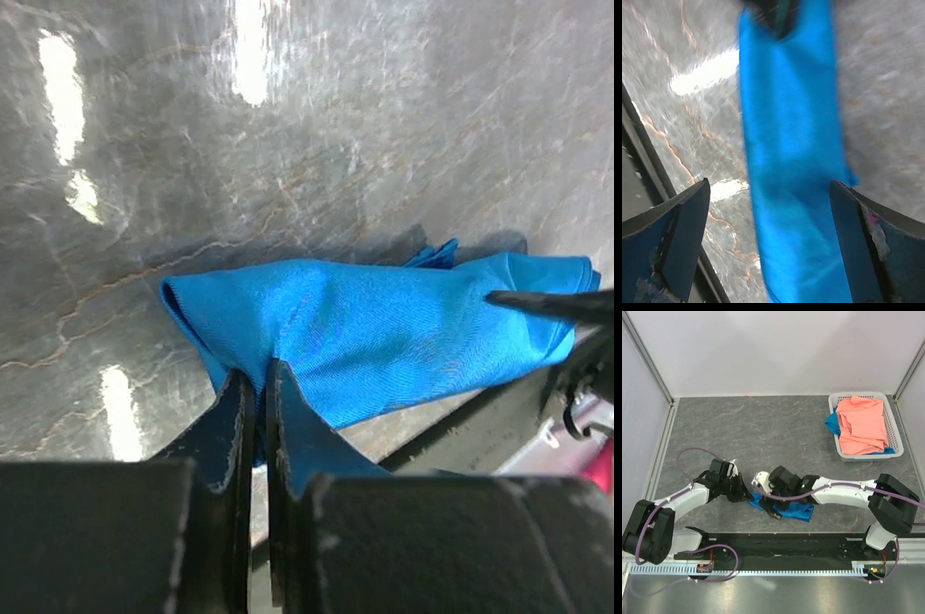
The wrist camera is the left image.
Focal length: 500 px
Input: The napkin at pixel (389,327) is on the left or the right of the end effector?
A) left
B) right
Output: B
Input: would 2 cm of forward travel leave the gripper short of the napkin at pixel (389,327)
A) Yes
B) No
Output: A
